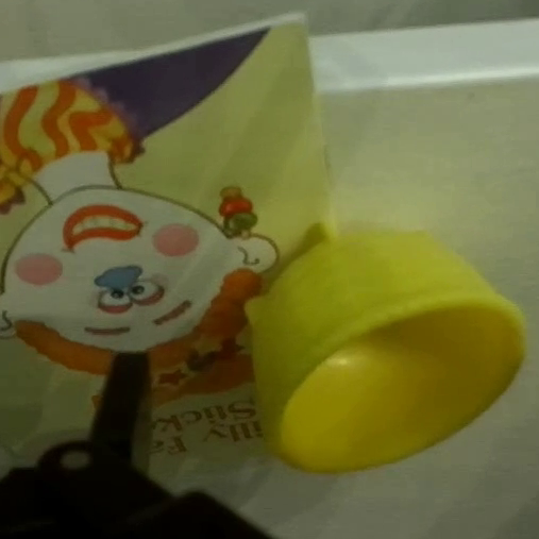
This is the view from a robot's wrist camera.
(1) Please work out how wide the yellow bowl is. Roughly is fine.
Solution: 56mm
